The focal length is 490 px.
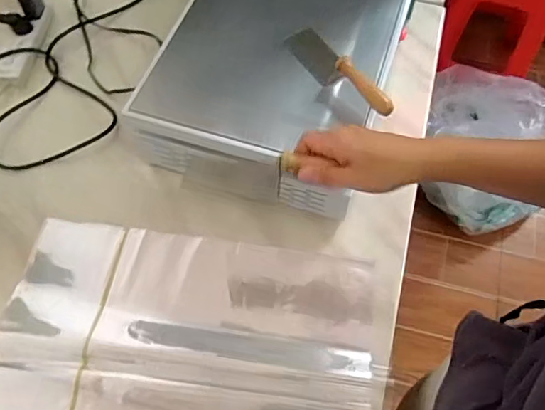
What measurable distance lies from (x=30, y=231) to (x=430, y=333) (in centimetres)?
105.9

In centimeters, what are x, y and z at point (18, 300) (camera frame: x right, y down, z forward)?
(-33.6, 12.5, 67.9)

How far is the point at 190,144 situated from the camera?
659 millimetres

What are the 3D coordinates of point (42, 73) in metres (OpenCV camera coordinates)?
(-0.378, -0.217, 0.826)

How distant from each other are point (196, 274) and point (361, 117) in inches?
12.23

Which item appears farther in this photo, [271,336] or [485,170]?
[271,336]

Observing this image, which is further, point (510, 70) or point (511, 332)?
point (510, 70)

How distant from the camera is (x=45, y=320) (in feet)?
2.189

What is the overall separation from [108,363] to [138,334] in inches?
1.92

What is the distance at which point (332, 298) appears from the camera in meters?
0.682

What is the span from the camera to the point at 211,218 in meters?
0.722

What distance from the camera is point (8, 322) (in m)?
0.668

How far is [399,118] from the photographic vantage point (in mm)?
804

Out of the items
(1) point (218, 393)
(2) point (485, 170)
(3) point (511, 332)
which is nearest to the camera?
(2) point (485, 170)

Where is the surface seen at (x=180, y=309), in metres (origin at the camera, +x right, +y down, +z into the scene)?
(-0.122, 0.140, 0.677)

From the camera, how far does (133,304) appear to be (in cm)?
67.5

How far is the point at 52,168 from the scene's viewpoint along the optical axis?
766mm

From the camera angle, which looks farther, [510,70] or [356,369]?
[510,70]

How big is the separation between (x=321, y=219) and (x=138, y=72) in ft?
1.311

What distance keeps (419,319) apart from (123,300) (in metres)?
0.956

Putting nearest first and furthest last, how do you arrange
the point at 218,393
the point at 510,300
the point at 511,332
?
the point at 511,332
the point at 218,393
the point at 510,300

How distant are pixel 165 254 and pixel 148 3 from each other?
496 millimetres

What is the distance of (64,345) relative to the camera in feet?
2.144
